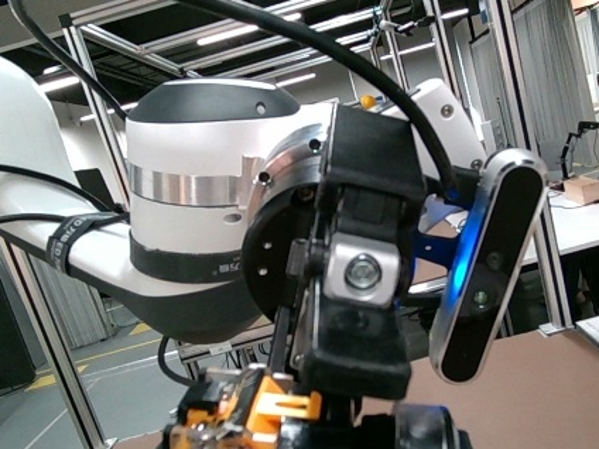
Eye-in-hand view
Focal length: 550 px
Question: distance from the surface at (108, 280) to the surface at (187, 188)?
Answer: 0.103 m

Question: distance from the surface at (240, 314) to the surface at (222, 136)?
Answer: 0.112 m

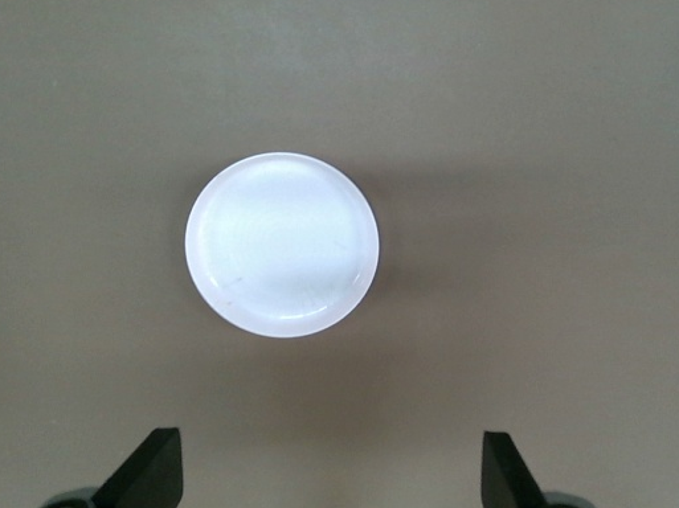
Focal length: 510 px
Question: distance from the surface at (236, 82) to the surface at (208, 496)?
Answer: 0.453 m

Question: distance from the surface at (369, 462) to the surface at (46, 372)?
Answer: 0.360 m

